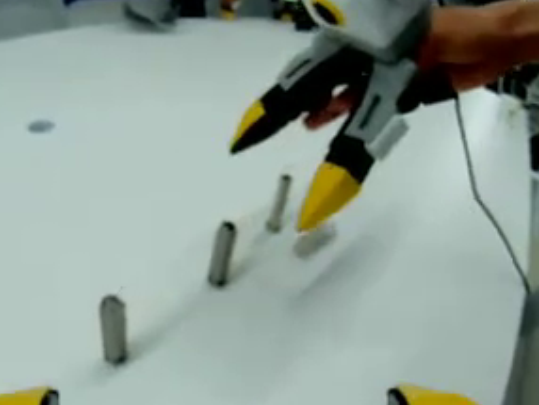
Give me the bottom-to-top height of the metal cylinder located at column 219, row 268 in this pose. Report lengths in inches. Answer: 2.1 inches
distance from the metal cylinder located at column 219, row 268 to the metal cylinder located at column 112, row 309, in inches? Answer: 4.3 inches
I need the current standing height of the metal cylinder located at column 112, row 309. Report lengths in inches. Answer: 2.2 inches
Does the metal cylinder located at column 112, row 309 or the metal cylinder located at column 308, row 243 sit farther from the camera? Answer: the metal cylinder located at column 308, row 243
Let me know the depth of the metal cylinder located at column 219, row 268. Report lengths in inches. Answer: 11.9 inches
